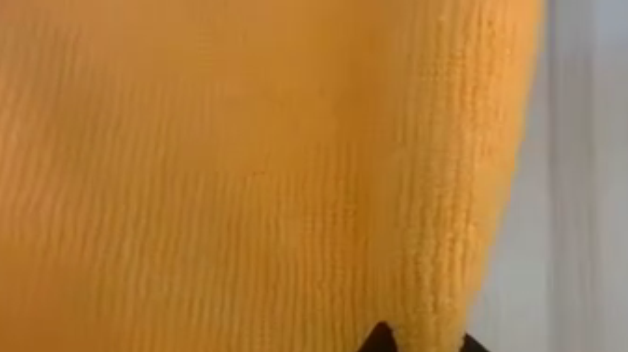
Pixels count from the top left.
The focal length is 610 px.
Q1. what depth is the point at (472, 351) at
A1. Approximately 83 mm.

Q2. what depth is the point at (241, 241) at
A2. Approximately 138 mm.

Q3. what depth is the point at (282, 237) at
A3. Approximately 140 mm.

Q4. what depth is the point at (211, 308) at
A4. Approximately 132 mm.

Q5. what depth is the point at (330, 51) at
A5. Approximately 155 mm.

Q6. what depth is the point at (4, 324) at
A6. Approximately 121 mm.

